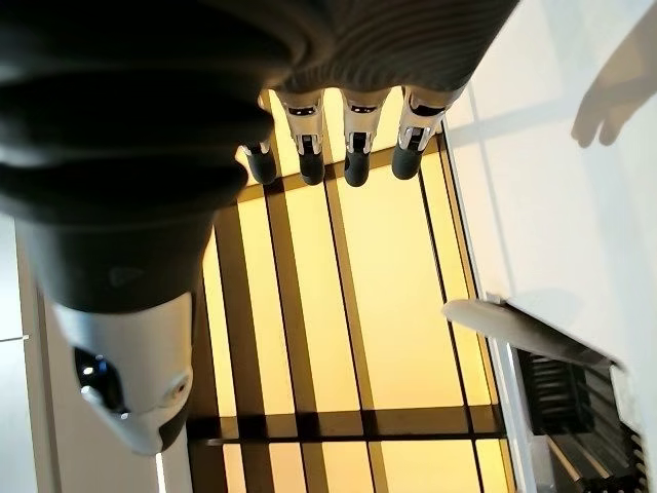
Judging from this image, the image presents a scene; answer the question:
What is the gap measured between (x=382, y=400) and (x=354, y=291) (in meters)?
0.28

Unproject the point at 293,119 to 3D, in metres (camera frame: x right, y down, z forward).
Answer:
(-0.008, -0.058, 0.132)

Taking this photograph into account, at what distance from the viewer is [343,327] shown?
0.85 meters

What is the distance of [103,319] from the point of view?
69mm

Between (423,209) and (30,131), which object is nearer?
(30,131)

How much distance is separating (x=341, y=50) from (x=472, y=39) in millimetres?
28

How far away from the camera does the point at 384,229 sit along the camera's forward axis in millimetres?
836

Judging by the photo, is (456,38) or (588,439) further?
(588,439)

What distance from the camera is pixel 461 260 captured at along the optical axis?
77.2 cm

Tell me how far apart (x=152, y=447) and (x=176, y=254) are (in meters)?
0.07

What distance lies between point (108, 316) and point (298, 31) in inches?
2.67

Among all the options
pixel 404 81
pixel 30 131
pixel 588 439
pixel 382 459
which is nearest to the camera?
pixel 30 131

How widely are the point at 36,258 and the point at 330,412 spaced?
0.89 meters

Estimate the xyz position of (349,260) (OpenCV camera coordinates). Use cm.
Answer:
(9.7, -0.5, 85.9)

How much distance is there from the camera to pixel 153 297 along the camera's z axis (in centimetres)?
6.9

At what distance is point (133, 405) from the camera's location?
0.08m

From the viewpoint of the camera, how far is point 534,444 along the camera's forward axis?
545mm

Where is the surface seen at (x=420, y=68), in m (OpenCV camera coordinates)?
(0.025, -0.045, 0.077)

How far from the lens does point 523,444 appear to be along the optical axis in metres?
0.57

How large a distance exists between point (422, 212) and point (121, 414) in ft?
2.66

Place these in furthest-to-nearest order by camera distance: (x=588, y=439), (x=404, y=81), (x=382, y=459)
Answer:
(x=382, y=459)
(x=588, y=439)
(x=404, y=81)

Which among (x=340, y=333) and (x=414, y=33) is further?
(x=340, y=333)

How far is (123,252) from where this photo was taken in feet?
0.20
